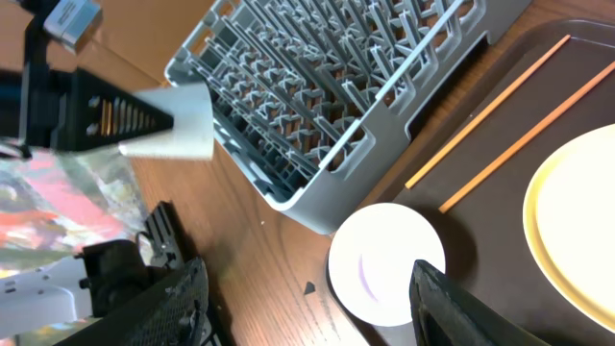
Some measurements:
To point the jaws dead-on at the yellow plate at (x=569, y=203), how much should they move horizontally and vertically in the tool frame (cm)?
24.3 right; 7.3 down
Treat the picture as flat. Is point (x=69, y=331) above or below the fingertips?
below
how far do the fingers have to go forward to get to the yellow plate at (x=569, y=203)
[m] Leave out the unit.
0.177
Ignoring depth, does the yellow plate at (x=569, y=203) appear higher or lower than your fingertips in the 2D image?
higher
